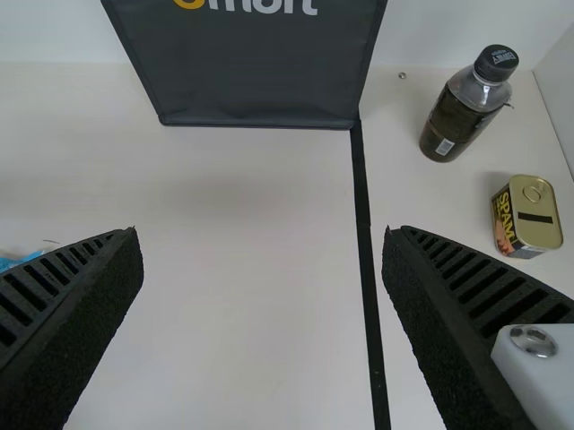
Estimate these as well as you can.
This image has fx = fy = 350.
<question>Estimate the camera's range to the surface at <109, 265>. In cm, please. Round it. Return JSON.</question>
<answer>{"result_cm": 9}</answer>
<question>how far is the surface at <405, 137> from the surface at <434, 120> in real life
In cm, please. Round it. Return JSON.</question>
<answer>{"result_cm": 7}</answer>
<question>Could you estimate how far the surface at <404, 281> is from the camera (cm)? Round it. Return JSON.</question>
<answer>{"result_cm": 9}</answer>
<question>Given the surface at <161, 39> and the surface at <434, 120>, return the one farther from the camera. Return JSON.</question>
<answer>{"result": "surface at <434, 120>"}</answer>
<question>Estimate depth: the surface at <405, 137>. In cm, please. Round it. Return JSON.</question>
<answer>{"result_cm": 54}</answer>
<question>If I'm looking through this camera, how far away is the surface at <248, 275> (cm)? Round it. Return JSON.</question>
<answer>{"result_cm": 44}</answer>
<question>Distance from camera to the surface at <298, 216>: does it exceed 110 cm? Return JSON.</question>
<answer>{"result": false}</answer>
